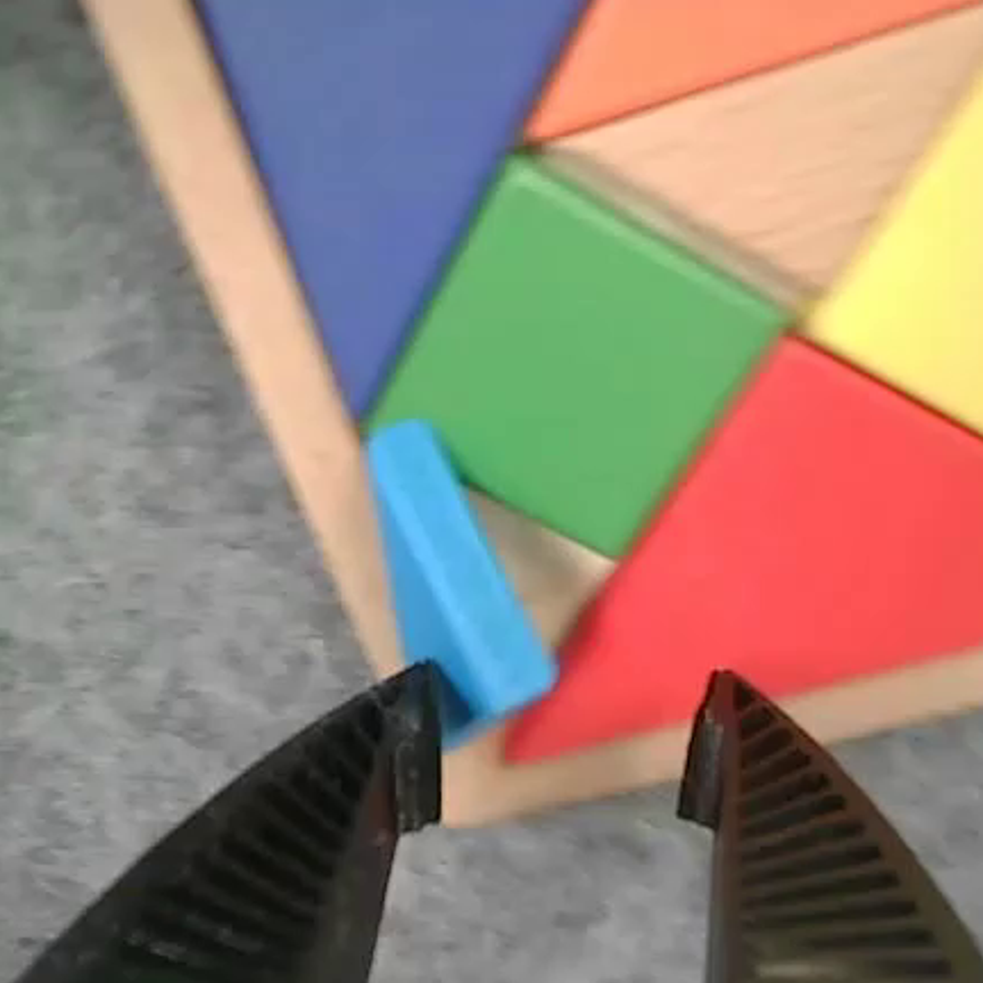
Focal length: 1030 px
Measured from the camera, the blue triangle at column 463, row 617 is 11.0 cm away.
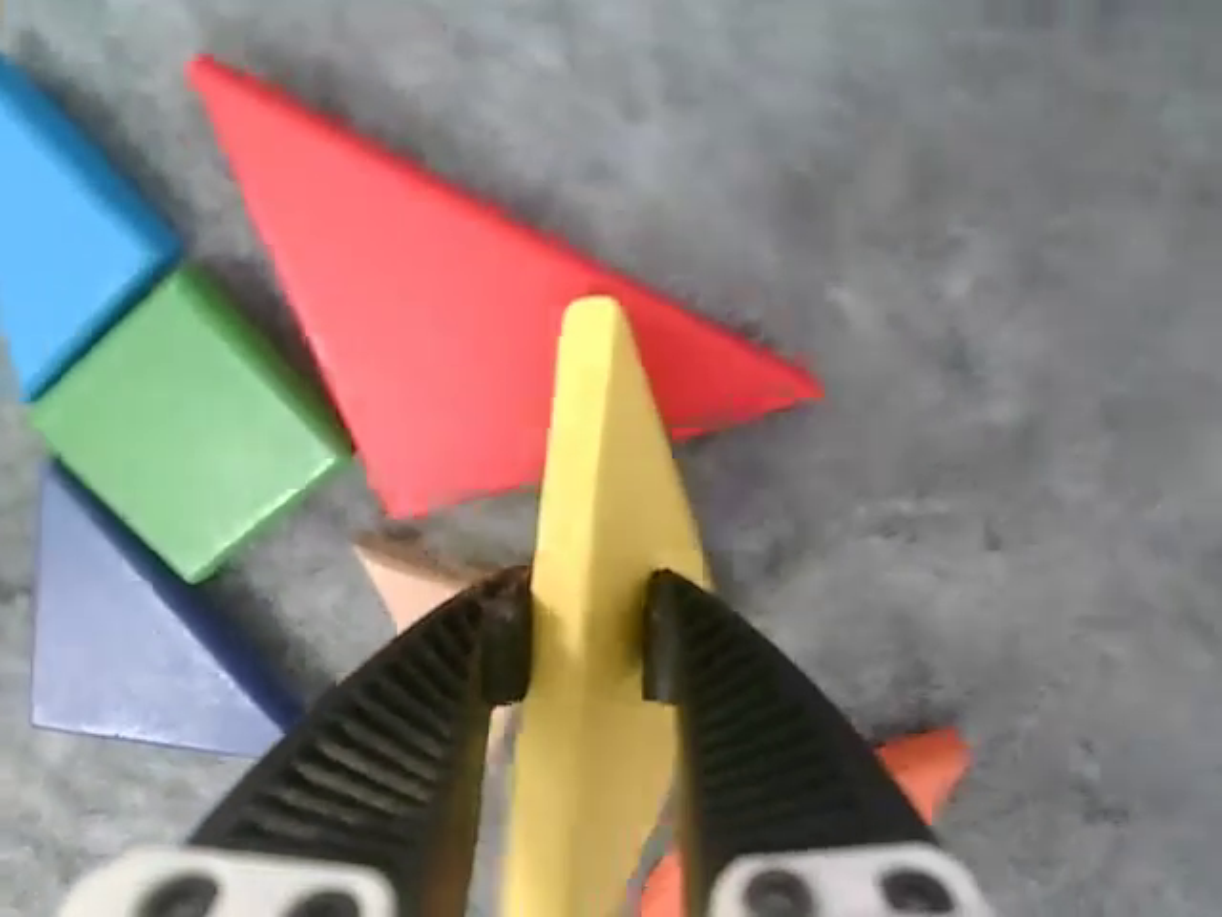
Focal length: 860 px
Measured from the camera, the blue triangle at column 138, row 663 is 13.9 cm away.
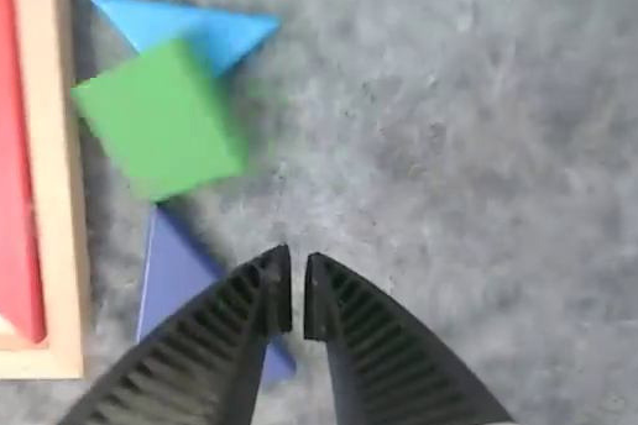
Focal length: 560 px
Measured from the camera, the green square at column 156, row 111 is 13.3 cm away.
